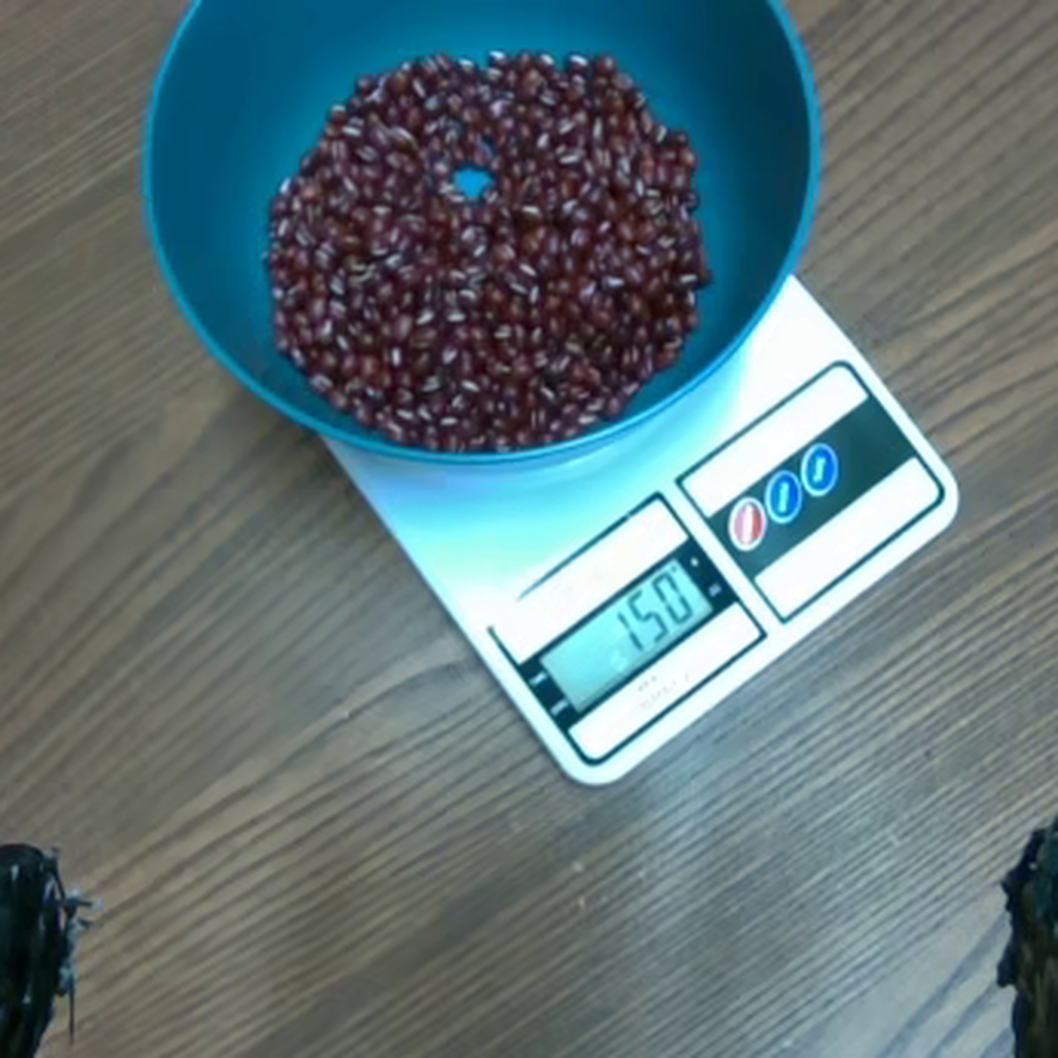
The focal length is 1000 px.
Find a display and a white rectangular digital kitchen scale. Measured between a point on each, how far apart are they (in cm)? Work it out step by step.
Display: at (637, 628), depth ~ 30.3 cm
White rectangular digital kitchen scale: at (637, 567), depth ~ 30.5 cm
Offset across the image ~ 1.9 cm
Depth offset = 30.5 - 30.3 = 0.2 cm
Straight-line distance = sqrt(offset across the image**2 + depth offset**2) = sqrt(1.9**2 + 0.2**2) = 1.9 cm
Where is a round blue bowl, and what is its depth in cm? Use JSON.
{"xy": [270, 59], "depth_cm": 27.7}
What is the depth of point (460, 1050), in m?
0.30
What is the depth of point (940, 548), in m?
0.32
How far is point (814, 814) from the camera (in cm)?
30.8
